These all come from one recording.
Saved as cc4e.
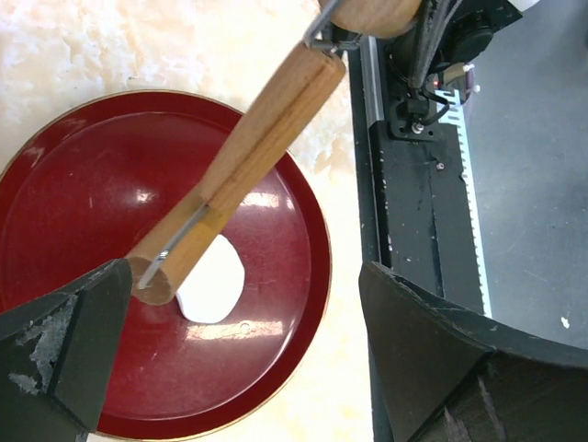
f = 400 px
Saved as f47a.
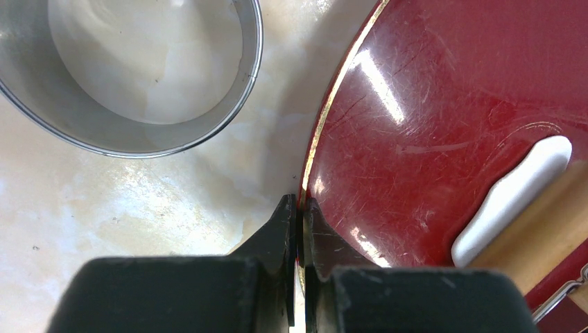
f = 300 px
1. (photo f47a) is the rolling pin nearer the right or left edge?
right
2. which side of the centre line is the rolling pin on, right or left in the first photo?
left
